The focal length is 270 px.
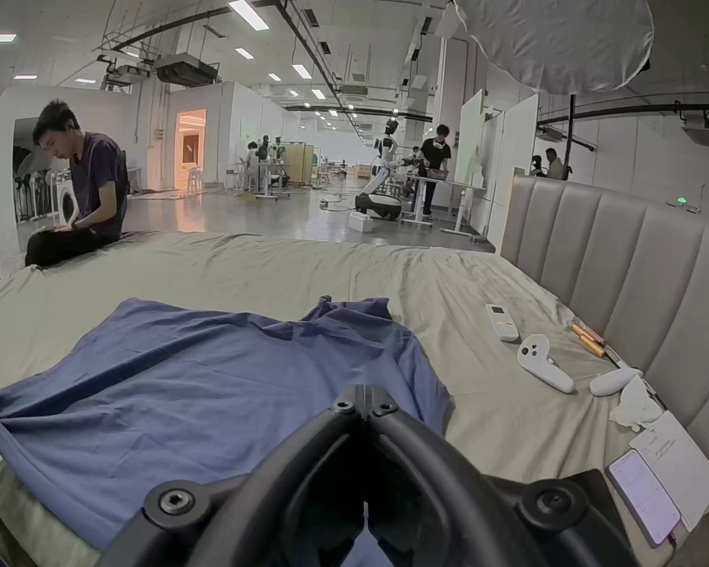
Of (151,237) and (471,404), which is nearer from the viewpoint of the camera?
(471,404)

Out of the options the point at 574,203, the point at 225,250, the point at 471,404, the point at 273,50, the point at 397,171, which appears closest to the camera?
the point at 471,404

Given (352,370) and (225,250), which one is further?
(225,250)

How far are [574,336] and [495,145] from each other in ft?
11.028

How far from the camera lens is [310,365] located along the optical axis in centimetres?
40.3

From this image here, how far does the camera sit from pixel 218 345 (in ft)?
1.352

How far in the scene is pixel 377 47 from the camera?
213.88 inches

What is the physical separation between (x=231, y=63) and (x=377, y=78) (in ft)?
13.331

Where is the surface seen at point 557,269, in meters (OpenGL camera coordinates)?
(0.590, 0.034, -0.655)

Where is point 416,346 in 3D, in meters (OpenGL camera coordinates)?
(0.102, -0.106, -0.442)

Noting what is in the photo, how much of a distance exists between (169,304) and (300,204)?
461.0 cm

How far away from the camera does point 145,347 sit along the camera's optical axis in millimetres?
366

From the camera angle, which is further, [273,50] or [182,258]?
[273,50]

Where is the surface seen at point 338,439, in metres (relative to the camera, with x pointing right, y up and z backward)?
(-0.005, -0.049, -0.077)

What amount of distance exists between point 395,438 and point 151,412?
1.137 feet

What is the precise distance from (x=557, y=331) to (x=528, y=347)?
17.6 cm

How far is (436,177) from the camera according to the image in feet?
12.629

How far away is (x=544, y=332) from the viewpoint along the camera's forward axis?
1.683 feet

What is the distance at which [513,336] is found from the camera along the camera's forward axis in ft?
1.554

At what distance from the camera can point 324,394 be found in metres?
0.351

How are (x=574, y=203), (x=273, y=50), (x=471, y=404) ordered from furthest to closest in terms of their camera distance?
(x=273, y=50) > (x=574, y=203) > (x=471, y=404)

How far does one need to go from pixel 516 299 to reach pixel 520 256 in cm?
29.2

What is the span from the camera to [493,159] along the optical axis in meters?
3.032
